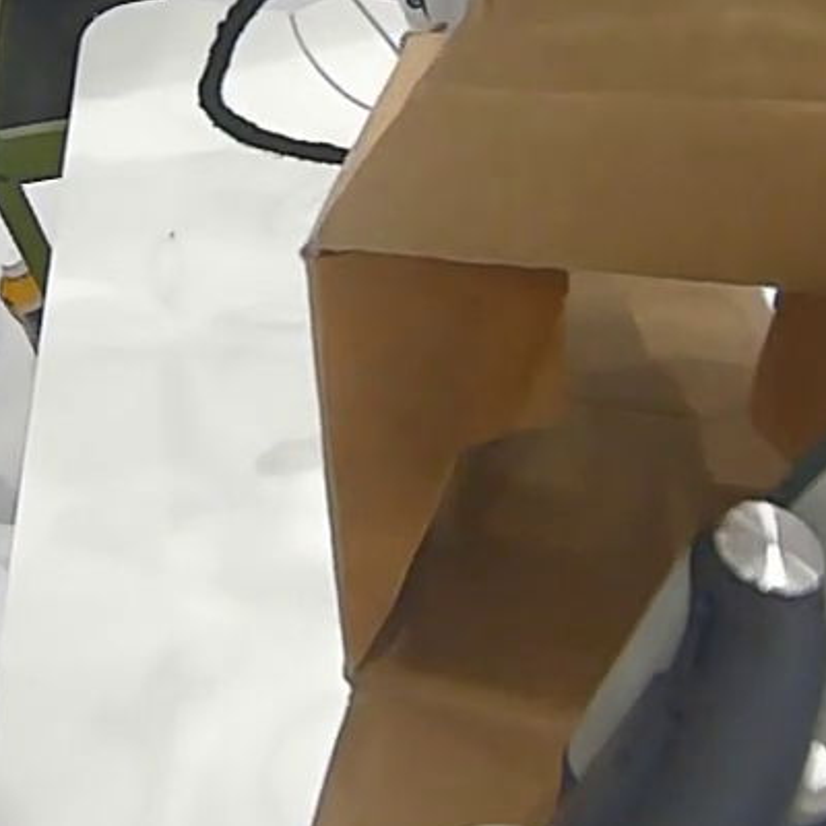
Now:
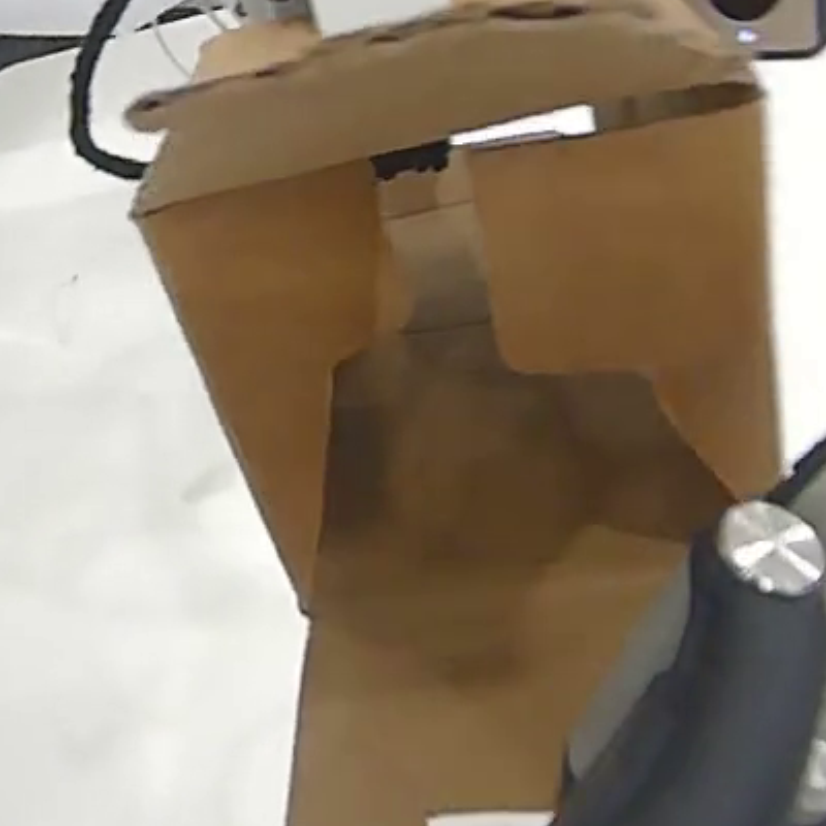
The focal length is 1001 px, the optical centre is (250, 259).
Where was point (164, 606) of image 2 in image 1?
[239, 588]
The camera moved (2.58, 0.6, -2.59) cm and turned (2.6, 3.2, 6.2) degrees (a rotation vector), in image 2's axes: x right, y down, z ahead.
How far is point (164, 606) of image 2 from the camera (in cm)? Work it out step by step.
Match in image 1: (239, 588)
Lens distortion: small
Corrected for the turn = (239, 588) rotated by (-2.6, -3.2, -6.2) degrees = (221, 642)
Disparity in x = 221 - 164 = 57 px
Pixels from centre = 221 - 250 = -29 px
Depth = (focal length · move right - pixels from centre · move ahead) / disparity = (1001 · 2.58 - (-29) · (-2.59)) / 57 = (2582.58 - 75.11) / 57 = 2507.47 / 57 = 44.0 cm
